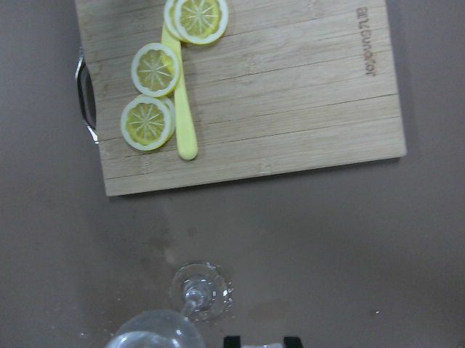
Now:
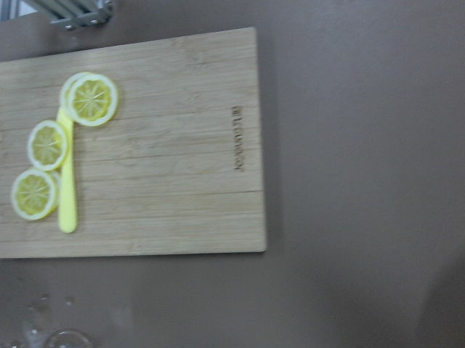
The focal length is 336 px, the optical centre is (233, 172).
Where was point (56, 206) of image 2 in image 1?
[172, 134]
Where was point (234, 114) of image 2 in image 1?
[359, 16]
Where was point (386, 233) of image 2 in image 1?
out of view
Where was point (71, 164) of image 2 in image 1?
[184, 87]
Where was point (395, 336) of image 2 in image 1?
out of view
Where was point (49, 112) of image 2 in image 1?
[150, 35]
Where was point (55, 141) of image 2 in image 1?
[164, 64]
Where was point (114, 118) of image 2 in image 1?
[225, 34]
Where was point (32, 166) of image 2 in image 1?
[140, 94]
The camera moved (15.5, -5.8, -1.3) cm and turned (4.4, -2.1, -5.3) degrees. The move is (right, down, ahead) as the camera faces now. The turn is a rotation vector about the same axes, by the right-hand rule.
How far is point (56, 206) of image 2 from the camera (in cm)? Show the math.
Same point in image 1: (172, 134)
Lens distortion: small
Without the rotation = (172, 134) rotated by (-4.4, 2.1, 5.3) degrees = (188, 155)
Shift in x = 188 - 56 = 132 px
Pixels from centre = 188 - 233 = -45 px
Depth = (focal length * move right - pixels from centre * move ahead) / shift = (336 * 15.5 - (-45) * (-1.3)) / 132 = (5208 - 58.5) / 132 = 5149.5 / 132 = 39.0 cm
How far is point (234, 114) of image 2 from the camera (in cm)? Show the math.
Same point in image 1: (359, 16)
Lens distortion: small
Without the rotation = (359, 16) rotated by (-4.4, 2.1, 5.3) degrees = (382, 57)
Shift in x = 382 - 234 = 148 px
Pixels from centre = 382 - 233 = 149 px
Depth = (focal length * move right - pixels from centre * move ahead) / shift = (336 * 15.5 - 149 * (-1.3)) / 148 = (5208 - (-193.7)) / 148 = 5401.7 / 148 = 36.5 cm
